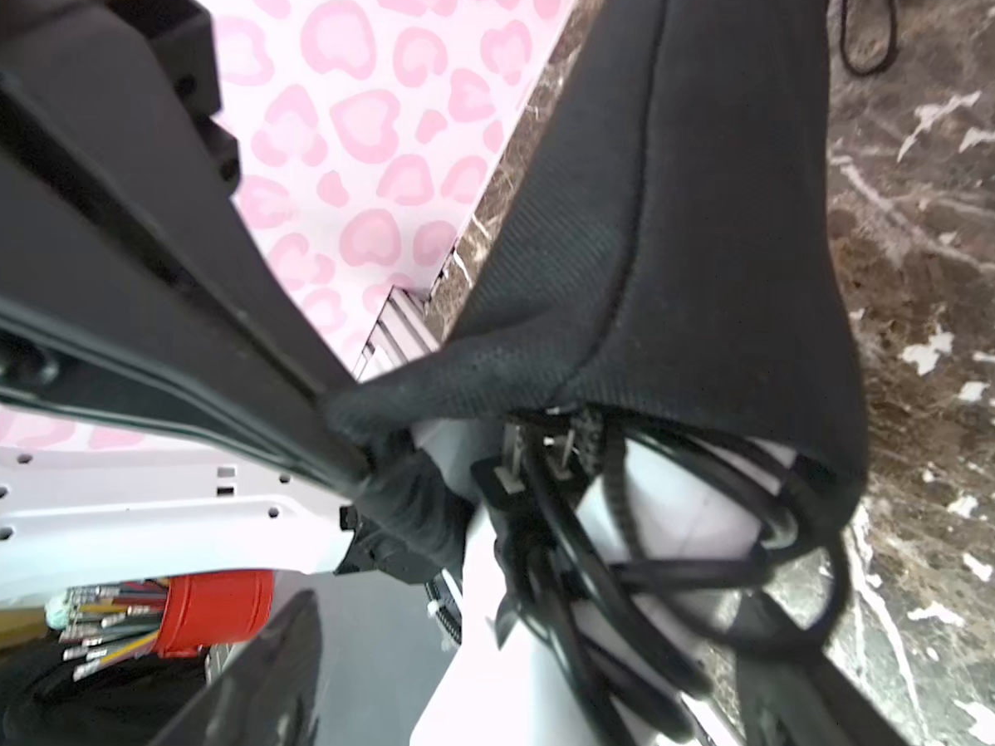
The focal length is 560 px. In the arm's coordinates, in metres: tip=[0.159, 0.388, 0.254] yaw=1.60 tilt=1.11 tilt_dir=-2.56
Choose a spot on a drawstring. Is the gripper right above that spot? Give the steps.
Drawstring: at (891, 52)
Going straight down, the gripper lands at: (925, 584)
Error right in the image ≈ 0.047 m (measured parallel to the ground, though from here the point appears left of the landing spot)
Error up in the image ≈ 0.257 m
Image right, in the arm's axes = (cos(yaw), sin(yaw)) = (cos(1.60), sin(1.60)) = (-0.029, 1.000)
Image up, in the arm's axes = (-sin(yaw), cos(yaw)) = (-1.000, -0.029)
Move = error right × image right + error up × image up = 0.047 × (-0.029, 1.000) + 0.257 × (-1.000, -0.029) = (-0.258, 0.040) m
New position = tip + move = (0.159, 0.388) + (-0.258, 0.040) = (-0.099, 0.428) m
Distance to move = √((-0.258)² + 0.040²) = 0.261 m
Lined up (within 0.02 m)? 0.261 ≥ 0.02, so no
